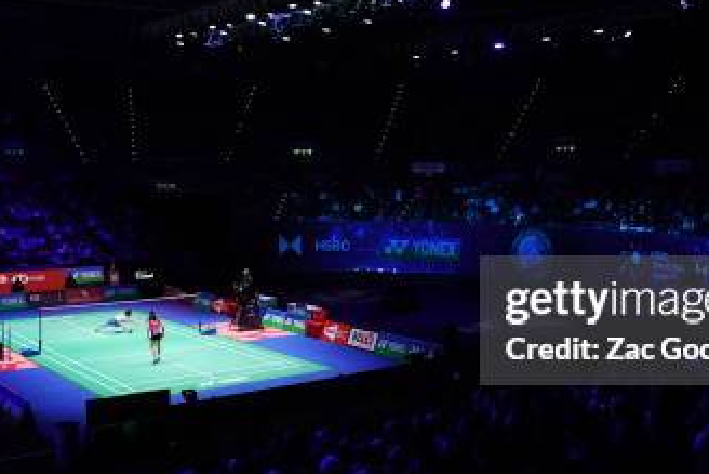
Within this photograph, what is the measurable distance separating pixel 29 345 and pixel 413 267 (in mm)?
15530

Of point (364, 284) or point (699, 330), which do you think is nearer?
point (699, 330)

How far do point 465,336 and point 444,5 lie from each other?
758cm

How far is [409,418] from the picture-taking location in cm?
1256

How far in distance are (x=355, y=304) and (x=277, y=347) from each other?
678cm

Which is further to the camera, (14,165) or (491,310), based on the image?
(14,165)

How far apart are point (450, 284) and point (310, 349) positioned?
11001 millimetres

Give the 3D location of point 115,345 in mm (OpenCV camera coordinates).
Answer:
(-6822, 3071, 25375)

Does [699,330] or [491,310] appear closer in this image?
[699,330]

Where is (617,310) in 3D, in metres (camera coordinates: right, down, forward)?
(6.01, 1.67, 20.15)

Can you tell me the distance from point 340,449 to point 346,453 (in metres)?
0.26

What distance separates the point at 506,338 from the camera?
1971cm

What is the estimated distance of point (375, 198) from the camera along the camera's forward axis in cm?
3931

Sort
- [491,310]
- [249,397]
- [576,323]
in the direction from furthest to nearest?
[491,310] > [576,323] > [249,397]

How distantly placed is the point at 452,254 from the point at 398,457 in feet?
83.9

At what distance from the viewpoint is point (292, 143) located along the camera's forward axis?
139 ft

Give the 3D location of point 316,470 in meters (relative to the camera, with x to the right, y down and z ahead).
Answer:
(-0.36, 2.21, 8.52)

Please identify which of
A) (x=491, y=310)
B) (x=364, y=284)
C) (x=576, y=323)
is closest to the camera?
(x=576, y=323)

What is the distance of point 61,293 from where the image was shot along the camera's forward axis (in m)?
33.5

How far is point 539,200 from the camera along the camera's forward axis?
1419 inches

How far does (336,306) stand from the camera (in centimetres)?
3133

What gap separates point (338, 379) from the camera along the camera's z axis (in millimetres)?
17599

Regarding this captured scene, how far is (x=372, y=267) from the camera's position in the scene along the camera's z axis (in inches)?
1413
